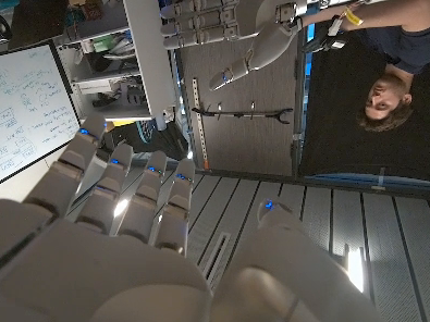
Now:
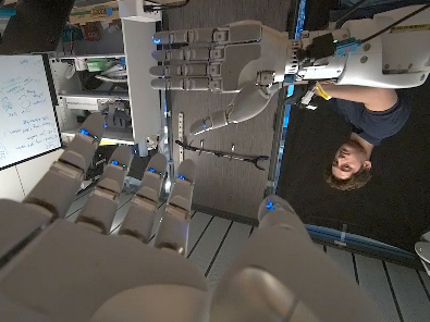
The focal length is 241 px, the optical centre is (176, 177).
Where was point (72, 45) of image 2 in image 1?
[76, 28]
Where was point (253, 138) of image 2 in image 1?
[273, 92]
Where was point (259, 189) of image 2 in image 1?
[285, 145]
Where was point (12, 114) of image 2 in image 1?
[32, 109]
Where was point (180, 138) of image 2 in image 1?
[196, 105]
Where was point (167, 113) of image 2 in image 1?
[180, 82]
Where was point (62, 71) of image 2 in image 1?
[71, 57]
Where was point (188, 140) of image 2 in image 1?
[205, 106]
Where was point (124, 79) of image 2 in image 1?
[132, 54]
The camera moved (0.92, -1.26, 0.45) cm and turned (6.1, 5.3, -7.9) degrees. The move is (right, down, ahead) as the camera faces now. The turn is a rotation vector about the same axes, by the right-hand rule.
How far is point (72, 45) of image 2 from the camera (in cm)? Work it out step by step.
Same point in image 1: (76, 28)
Lens distortion: small, but non-square pixels can throw off triangulation
Depth ~ 203.4 cm
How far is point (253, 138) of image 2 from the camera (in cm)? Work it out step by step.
Same point in image 1: (273, 92)
Lens distortion: small, but non-square pixels can throw off triangulation
Depth ~ 183.3 cm
